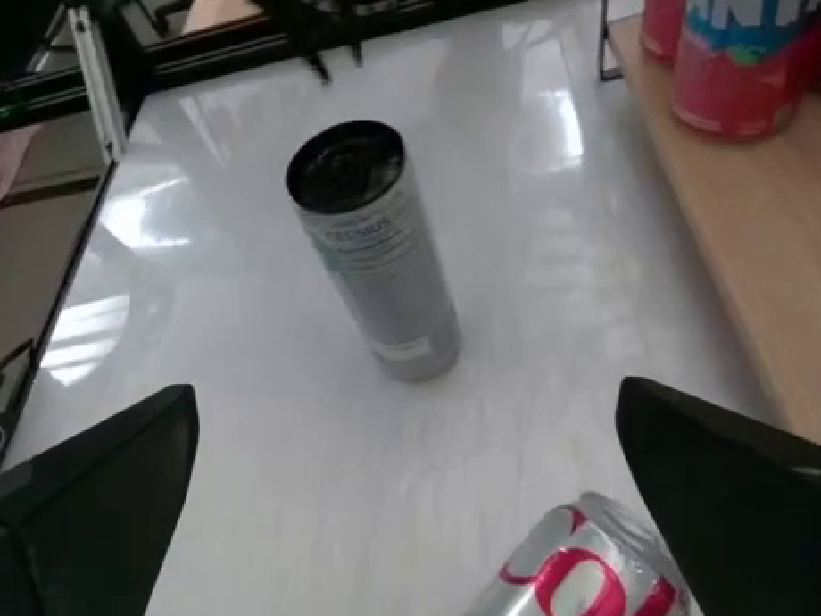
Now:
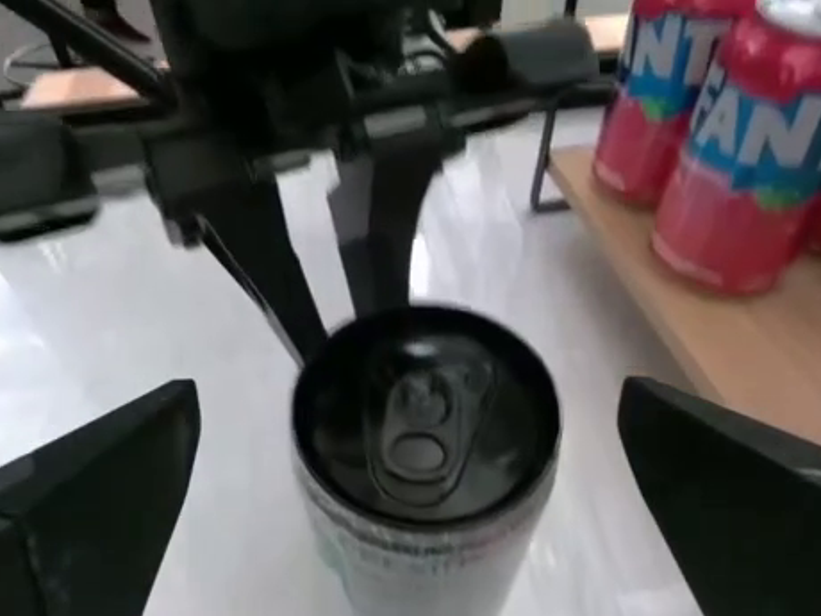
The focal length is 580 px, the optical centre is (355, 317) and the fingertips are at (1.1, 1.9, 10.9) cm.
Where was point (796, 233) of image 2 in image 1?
[784, 80]
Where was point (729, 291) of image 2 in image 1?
[734, 138]
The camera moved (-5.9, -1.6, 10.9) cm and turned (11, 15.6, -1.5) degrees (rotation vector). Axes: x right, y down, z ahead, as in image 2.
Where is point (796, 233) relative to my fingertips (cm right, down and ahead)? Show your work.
Match in image 1: (784, 80)
Lens distortion: small
With the camera's turn undone = (784, 80) rotated by (-11, -15.6, 1.5) degrees = (565, 232)
Shift in x = 565 - 796 = -231 px
Pixels from centre = 565 - 355 = 210 px
Depth = (focal length × move right - pixels from centre × move ahead) / shift = (580 × (-5.9) - 210 × 10.9) / (-231) = (-3422 - 2289) / (-231) = -5711 / (-231) = 24.7 cm
Right of the camera ≈ 19.1 cm
Down from the camera ≈ -3.7 cm
Offset = (right, down, depth) - fingertips = (19.1, -3.7, 24.7) - (1.1, 1.9, 10.9) = (18.0, -5.6, 13.8) cm
Between the fingers? no
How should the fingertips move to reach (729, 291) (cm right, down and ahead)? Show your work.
Match in image 1: (734, 138)
Lens distortion: small
With the camera's turn undone = (734, 138) rotated by (-11, -15.6, 1.5) degrees = (532, 275)
Shift in x = 532 - 729 = -197 px
Pixels from centre = 532 - 355 = 177 px
Depth = (focal length × move right - pixels from centre × move ahead) / shift = (580 × (-5.9) - 177 × 10.9) / (-197) = (-3422 - 1929.3) / (-197) = -5351.3 / (-197) = 27.2 cm
Right of the camera ≈ 17.7 cm
Down from the camera ≈ -1.2 cm
Offset = (right, down, depth) - fingertips = (17.7, -1.2, 27.2) - (1.1, 1.9, 10.9) = (16.6, -3.1, 16.3) cm
Between the fingers? no
